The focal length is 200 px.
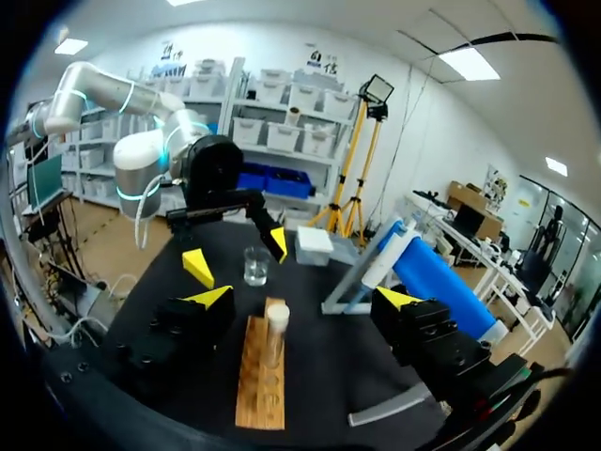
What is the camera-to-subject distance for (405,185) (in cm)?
257.2

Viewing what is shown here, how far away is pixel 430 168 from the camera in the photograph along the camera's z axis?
2.489m

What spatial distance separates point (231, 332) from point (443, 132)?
335.3cm

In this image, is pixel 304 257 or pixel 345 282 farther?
pixel 304 257

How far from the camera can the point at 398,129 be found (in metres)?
2.205

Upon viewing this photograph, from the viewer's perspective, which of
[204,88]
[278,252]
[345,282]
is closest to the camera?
[278,252]

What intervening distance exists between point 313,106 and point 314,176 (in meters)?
0.932

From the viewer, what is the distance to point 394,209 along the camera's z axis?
2.719 metres

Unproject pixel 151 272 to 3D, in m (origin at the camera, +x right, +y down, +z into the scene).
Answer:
(-0.402, 0.139, 0.393)

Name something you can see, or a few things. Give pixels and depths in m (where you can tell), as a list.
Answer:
- white box (313, 245): 0.596 m
- tube (277, 337): 0.170 m
- glass beaker (255, 265)
- rack (261, 381): 0.196 m

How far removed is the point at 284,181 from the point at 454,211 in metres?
1.976

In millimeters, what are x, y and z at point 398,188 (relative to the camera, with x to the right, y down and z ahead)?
(1336, -451, 2580)

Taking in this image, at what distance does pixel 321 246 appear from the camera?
1.977 ft

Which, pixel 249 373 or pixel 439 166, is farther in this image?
pixel 439 166

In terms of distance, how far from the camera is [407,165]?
2.452 metres

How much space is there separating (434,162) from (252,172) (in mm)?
2586

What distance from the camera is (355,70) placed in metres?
1.857

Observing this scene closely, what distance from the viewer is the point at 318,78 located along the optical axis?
6.168ft
